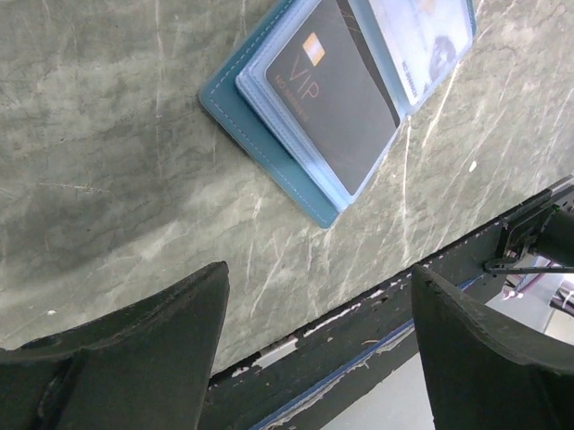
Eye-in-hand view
Query: Suppose the white credit card located at (424, 25) gets nudged to the left in the picture; would it end up more centred?
Result: Yes
Query: If the wrist camera were remounted upside down, on which side of the white credit card located at (424, 25) would the gripper show up in its photos, right or left?
Result: Right
